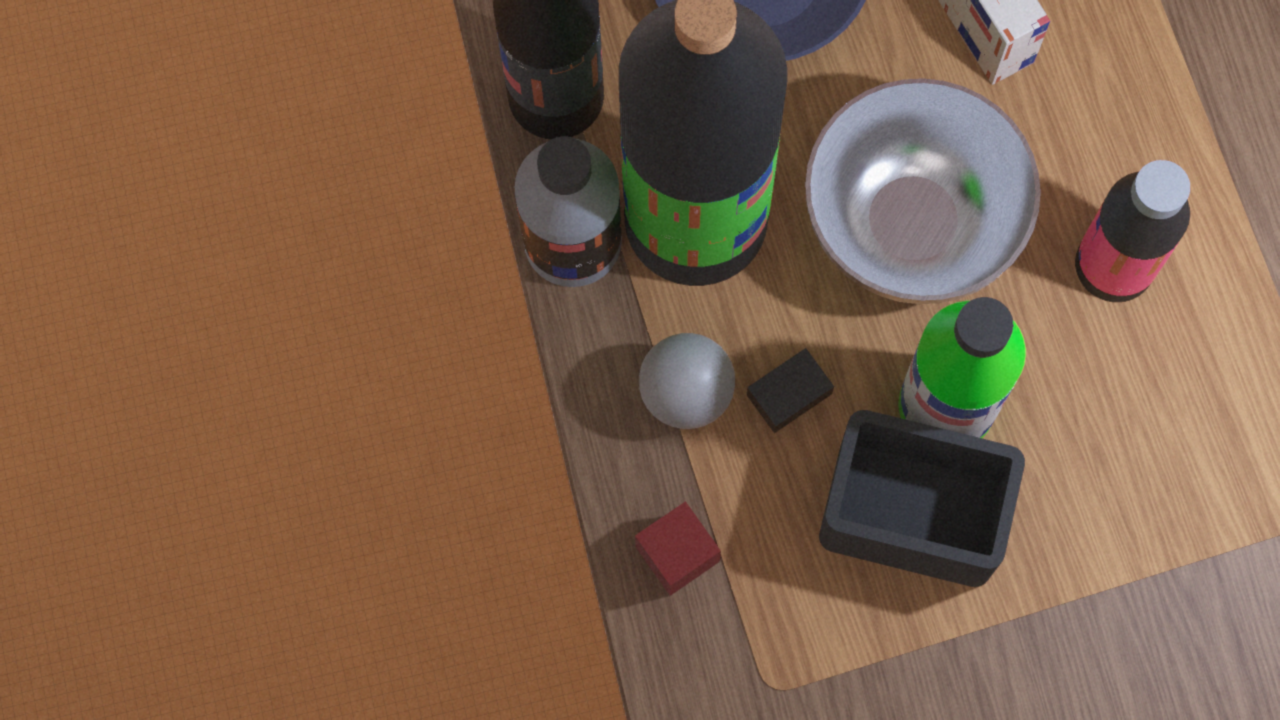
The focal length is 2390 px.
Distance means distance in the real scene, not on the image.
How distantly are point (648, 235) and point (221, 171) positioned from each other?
1.096 meters

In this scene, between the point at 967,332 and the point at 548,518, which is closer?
the point at 967,332

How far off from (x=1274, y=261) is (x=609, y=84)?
422mm

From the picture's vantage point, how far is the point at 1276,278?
1.454m

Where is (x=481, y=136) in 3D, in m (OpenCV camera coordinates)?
(-0.159, -0.225, 2.406)

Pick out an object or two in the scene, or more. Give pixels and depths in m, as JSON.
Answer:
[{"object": "block", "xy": [790, 390], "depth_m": 1.417}, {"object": "bottle", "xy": [1134, 232], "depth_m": 1.344}]

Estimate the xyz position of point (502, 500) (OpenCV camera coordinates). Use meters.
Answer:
(-0.133, 0.135, 2.307)

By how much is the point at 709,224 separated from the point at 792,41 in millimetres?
192

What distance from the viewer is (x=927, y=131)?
4.787ft

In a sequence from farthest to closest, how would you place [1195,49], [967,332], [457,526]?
[457,526] > [1195,49] > [967,332]

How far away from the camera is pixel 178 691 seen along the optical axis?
7.419ft

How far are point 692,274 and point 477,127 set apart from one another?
1.013 meters

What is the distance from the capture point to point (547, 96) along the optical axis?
141.0cm

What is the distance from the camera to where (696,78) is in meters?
1.194

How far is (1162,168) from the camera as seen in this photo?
1.321m

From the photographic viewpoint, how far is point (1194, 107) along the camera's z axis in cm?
148.2

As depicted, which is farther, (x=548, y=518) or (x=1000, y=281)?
(x=548, y=518)

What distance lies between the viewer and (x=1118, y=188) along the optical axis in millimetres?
1354
